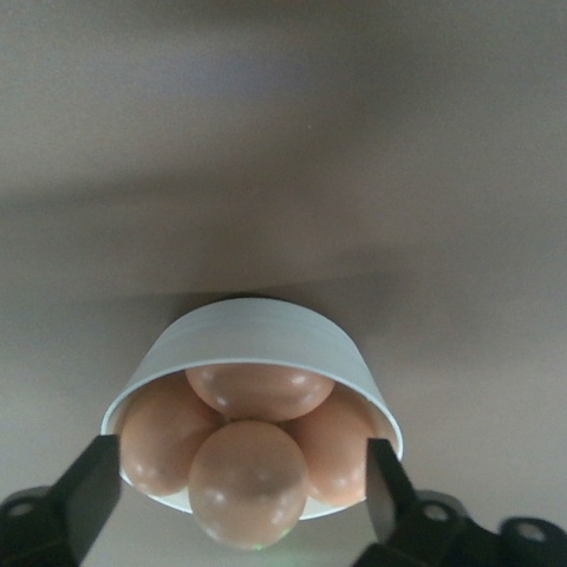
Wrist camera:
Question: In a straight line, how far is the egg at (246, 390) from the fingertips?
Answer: 2.3 cm

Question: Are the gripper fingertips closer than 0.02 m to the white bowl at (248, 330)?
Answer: Nope

